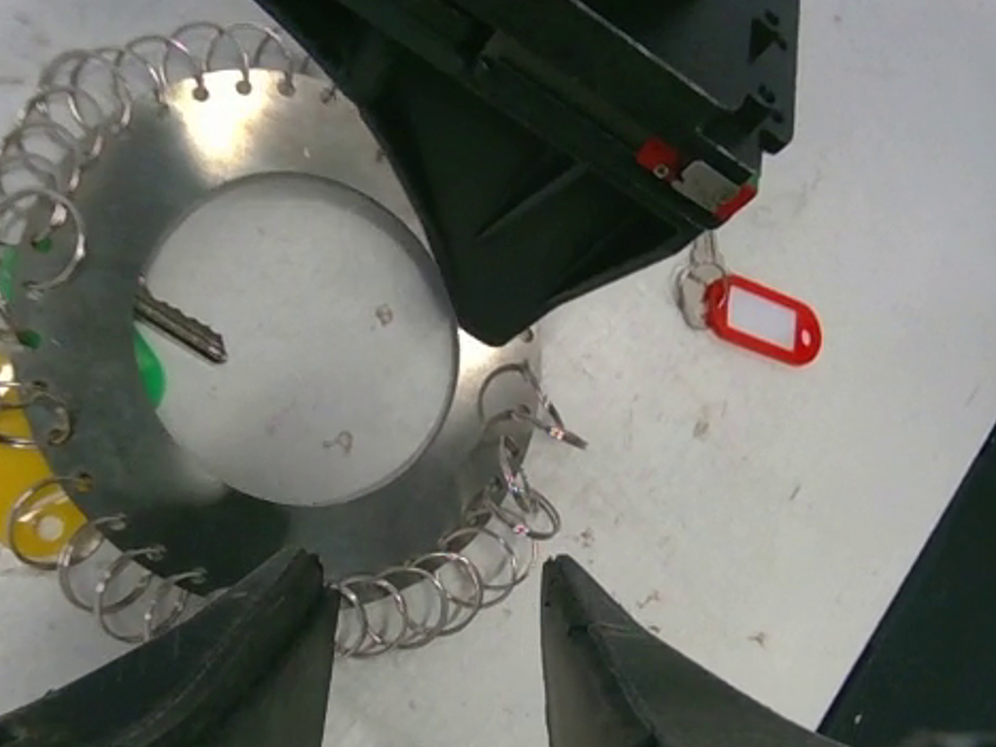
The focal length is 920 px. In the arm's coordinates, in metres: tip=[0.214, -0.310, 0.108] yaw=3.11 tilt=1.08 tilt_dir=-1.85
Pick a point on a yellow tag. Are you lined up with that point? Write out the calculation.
Yellow tag: pixel (5, 473)
Spot straight below the gripper: (288, 578)
Gap right in the picture ~ -0.067 m
Gap up in the picture ~ 0.023 m
Picture right, in the arm's axes = (cos(yaw), sin(yaw)) = (cos(3.11), sin(3.11)) = (-1.000, 0.032)
Picture up, in the arm's axes = (-sin(yaw), cos(yaw)) = (-0.032, -1.000)
Move = gap right * picture right + gap up * picture up = -0.067 * (-1.000, 0.032) + 0.023 * (-0.032, -1.000) = (0.066, -0.025) m
New position = tip + move = (0.214, -0.310) + (0.066, -0.025) = (0.280, -0.335) m
Distance to move = sqrt(0.066**2 + (-0.025)**2) = 0.071 m
Lined up (within 0.02 m)? 0.071 >= 0.02, so no
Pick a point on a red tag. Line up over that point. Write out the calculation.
Red tag: pixel (762, 320)
Spot straight below the gripper: (288, 578)
Gap right in the picture ~ 0.153 m
Gap up in the picture ~ 0.086 m
Picture right, in the arm's axes = (cos(yaw), sin(yaw)) = (cos(3.11), sin(3.11)) = (-1.000, 0.032)
Picture up, in the arm's axes = (-sin(yaw), cos(yaw)) = (-0.032, -1.000)
Move = gap right * picture right + gap up * picture up = 0.153 * (-1.000, 0.032) + 0.086 * (-0.032, -1.000) = (-0.156, -0.081) m
New position = tip + move = (0.214, -0.310) + (-0.156, -0.081) = (0.058, -0.391) m
Distance to move = sqrt((-0.156)**2 + (-0.081)**2) = 0.176 m
Lined up to begin with (within 0.02 m)? 0.176 >= 0.02, so no
